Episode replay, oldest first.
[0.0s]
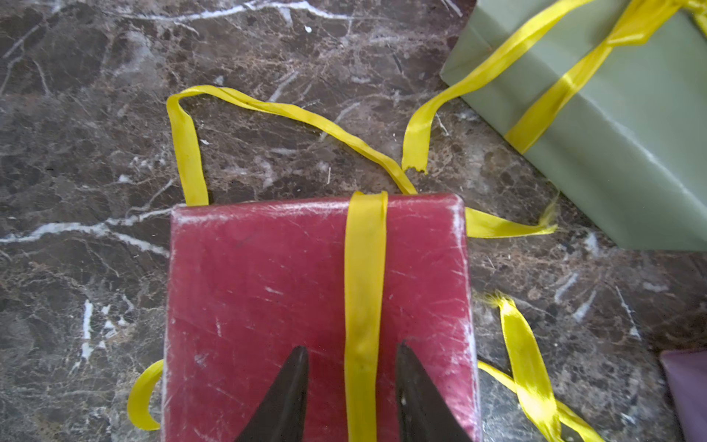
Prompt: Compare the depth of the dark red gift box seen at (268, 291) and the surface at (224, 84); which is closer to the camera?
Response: the dark red gift box seen at (268, 291)

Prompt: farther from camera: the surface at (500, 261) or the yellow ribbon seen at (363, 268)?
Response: the surface at (500, 261)

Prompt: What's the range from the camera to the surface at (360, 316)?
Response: 98 mm

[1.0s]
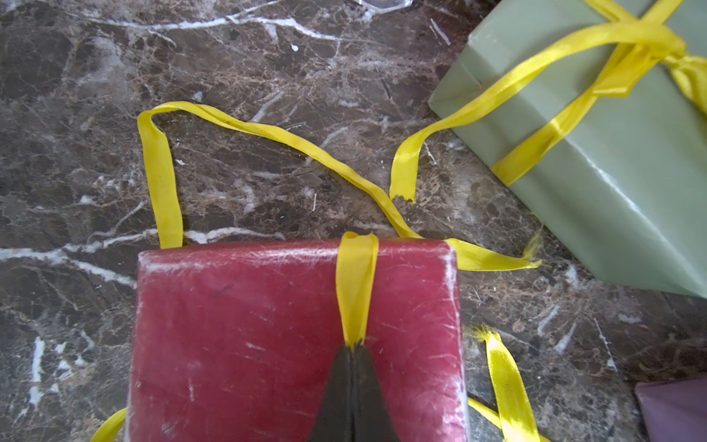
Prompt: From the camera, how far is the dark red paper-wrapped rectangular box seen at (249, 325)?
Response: 95 mm

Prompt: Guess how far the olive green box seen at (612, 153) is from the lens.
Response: 121 mm

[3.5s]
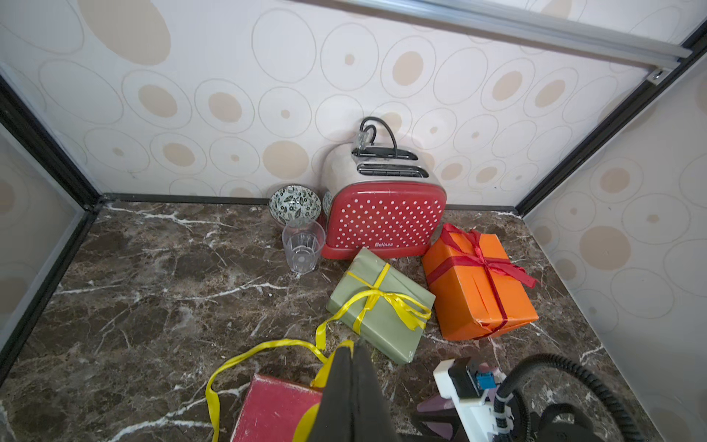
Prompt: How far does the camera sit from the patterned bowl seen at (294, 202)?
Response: 611 mm

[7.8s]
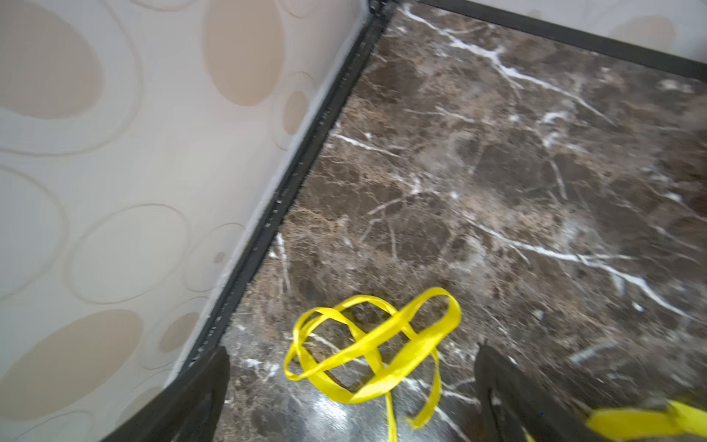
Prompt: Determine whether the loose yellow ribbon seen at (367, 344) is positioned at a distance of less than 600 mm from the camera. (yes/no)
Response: yes

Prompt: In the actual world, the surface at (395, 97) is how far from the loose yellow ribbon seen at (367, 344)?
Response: 277 mm

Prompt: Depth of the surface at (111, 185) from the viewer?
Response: 201 mm

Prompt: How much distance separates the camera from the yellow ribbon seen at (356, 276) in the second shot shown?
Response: 98 mm

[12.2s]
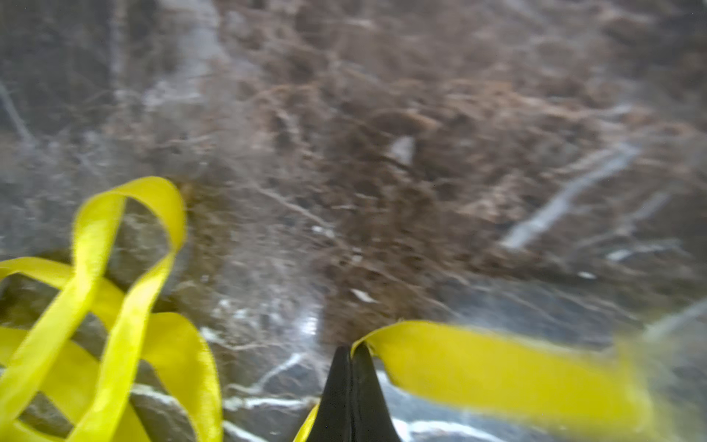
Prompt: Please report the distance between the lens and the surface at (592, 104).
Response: 70 mm

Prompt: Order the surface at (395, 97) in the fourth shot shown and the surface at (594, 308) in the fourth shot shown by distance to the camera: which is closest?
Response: the surface at (594, 308) in the fourth shot shown

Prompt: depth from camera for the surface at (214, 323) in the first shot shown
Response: 103 mm

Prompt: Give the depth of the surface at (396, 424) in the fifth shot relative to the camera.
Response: 101 mm

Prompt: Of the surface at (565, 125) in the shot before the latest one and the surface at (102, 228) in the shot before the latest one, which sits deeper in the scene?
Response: the surface at (565, 125) in the shot before the latest one

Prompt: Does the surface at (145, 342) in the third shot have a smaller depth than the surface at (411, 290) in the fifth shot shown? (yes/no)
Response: no

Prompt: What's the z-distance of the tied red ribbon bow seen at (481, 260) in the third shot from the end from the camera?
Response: 491 mm

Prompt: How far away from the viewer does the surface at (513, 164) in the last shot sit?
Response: 75 mm

